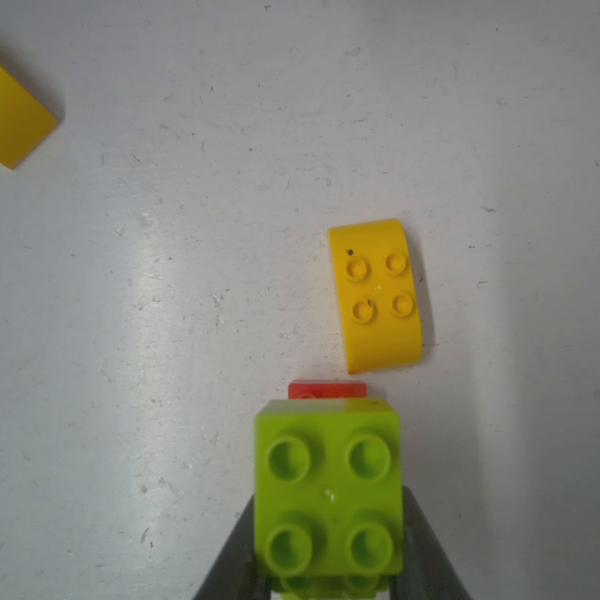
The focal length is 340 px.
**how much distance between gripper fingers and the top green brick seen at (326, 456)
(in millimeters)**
About 31 mm

